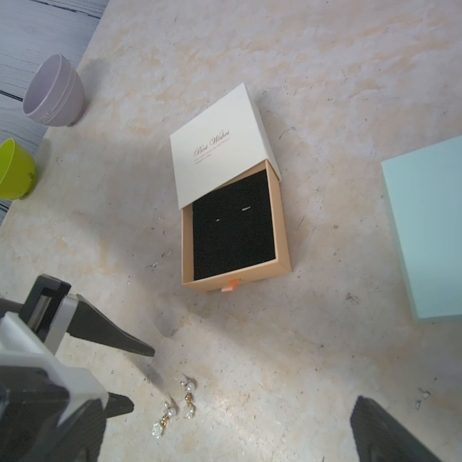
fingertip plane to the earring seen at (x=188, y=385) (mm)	99
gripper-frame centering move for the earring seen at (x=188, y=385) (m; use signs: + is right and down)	[-0.038, 0.114]
